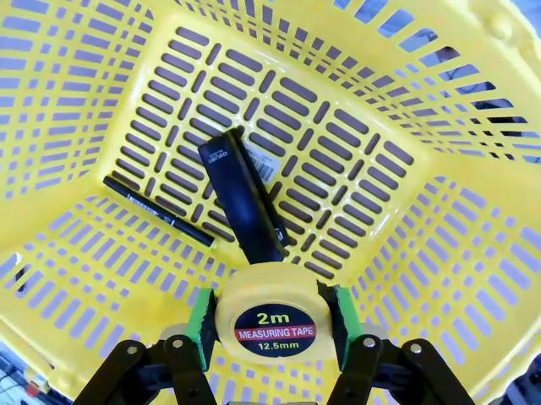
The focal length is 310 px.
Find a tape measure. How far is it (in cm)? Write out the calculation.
Location: (273, 316)
Edge pixels: (214, 318), (328, 307)
Apparent size = sqrt((328 - 214)^2 + (318 - 307)^2) = 115 px
Real size: about 4.9 cm
Distance from the camera = focal length * real size / apparent size = 310 * 4.9 / 115 = 13.2 cm
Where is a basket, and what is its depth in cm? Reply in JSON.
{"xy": [423, 235], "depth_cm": 23.0}
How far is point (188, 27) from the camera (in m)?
0.231
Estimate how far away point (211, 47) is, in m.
0.238
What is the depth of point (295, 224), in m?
0.288
